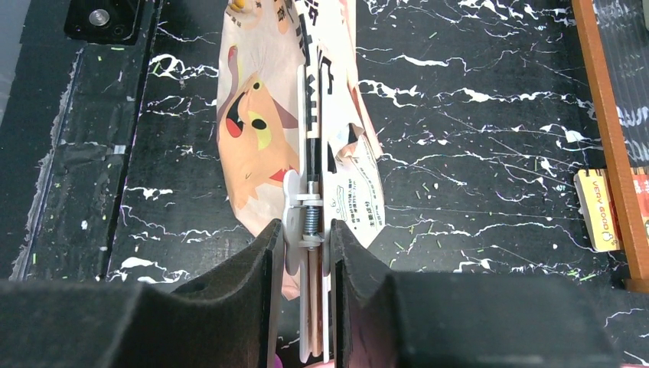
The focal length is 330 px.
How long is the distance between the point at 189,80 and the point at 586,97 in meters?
0.426

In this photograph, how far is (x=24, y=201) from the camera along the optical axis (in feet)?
0.970

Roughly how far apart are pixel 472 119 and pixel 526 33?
134 millimetres

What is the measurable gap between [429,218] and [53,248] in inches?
13.52

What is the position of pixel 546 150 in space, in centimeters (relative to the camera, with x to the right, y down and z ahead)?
(23.0, -3.8, 34.2)

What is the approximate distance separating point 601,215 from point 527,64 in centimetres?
17.7

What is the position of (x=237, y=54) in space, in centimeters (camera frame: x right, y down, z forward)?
(-6.0, -9.2, 22.8)

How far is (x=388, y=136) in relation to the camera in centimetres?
33.5

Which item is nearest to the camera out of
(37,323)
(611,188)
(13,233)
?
(37,323)

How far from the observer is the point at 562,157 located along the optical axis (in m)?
0.341

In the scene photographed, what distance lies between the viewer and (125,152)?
1.046 ft

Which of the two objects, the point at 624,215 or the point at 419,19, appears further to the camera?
the point at 419,19

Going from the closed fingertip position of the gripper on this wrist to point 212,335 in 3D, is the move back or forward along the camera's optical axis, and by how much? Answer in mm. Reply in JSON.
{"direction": "back", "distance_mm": 96}

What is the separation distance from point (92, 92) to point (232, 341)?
1.204ft

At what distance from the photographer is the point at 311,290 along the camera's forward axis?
149 mm

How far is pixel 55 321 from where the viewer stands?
31mm

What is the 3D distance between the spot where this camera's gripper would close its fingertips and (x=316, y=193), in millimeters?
15

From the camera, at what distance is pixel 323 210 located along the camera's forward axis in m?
0.151

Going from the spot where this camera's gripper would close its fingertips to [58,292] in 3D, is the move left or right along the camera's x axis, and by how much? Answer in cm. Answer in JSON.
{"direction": "left", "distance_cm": 1.9}

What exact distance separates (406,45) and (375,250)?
0.224 meters

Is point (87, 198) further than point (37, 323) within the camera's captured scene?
Yes

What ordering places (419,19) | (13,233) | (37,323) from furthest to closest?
1. (419,19)
2. (13,233)
3. (37,323)

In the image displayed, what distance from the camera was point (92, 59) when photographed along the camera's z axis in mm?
338

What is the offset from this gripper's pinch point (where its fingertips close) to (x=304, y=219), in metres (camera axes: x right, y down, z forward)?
(-0.001, -0.003, 0.000)

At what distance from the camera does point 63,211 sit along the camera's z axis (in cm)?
30.1

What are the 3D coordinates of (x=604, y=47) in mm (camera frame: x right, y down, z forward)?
(306, -153, 359)
